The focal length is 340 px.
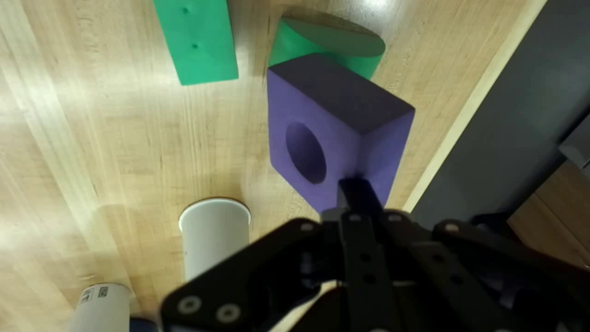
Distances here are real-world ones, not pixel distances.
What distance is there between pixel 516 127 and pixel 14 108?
2.249 metres

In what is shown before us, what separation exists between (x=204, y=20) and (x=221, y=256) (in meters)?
0.211

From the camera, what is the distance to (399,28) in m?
0.256

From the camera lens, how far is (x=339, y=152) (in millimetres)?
163

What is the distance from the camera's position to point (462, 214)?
2.512 metres

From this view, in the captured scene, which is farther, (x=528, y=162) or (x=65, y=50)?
(x=528, y=162)

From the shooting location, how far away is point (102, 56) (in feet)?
0.732

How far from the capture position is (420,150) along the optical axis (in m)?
0.365

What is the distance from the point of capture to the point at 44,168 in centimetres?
27.6

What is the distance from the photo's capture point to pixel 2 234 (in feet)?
1.044

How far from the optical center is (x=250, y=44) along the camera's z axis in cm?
23.9

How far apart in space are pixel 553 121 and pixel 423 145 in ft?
6.998

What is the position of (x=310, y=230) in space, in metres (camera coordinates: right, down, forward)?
(0.005, 0.022, 0.116)

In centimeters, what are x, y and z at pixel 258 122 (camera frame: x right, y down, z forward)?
(-3.2, -3.8, 29.0)

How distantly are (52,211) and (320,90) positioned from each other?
0.286 metres

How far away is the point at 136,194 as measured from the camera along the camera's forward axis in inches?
12.58

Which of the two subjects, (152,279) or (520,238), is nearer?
(152,279)

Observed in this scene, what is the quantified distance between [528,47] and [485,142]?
58.6cm

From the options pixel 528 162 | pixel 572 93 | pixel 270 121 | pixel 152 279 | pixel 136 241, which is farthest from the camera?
pixel 528 162

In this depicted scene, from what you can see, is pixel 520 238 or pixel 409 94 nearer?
pixel 409 94

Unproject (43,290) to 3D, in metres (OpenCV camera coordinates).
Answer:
(-0.298, 0.146, 0.398)

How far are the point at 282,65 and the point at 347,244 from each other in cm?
12.4

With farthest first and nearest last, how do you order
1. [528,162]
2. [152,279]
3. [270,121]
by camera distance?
[528,162] → [152,279] → [270,121]
